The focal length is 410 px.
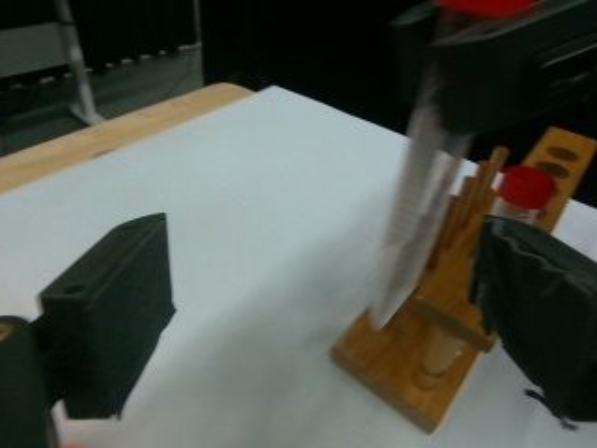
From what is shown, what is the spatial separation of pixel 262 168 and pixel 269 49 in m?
0.949

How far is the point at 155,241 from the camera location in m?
0.087

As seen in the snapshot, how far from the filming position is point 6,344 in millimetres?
61

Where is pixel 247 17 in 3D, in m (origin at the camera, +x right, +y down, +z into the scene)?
(-0.157, -0.628, 1.225)

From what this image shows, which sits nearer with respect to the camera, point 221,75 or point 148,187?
point 148,187

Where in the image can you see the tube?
[416, 211]

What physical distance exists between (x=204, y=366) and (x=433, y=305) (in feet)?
0.447

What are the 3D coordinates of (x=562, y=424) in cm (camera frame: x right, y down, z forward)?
(14.8, 11.3, 23.1)

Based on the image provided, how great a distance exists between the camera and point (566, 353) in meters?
0.070

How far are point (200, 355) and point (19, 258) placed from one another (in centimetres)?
15.9

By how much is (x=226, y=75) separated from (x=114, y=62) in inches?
42.84

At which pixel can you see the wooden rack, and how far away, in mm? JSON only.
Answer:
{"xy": [437, 372], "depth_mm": 211}

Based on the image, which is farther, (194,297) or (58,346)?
(194,297)

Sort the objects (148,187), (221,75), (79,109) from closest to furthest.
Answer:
(148,187), (221,75), (79,109)

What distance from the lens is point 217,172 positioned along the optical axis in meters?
0.389

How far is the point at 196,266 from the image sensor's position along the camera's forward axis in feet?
0.968

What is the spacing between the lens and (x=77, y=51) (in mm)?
1504

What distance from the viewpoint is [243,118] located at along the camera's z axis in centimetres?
48.1

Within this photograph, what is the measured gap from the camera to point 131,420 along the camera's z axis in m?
0.207
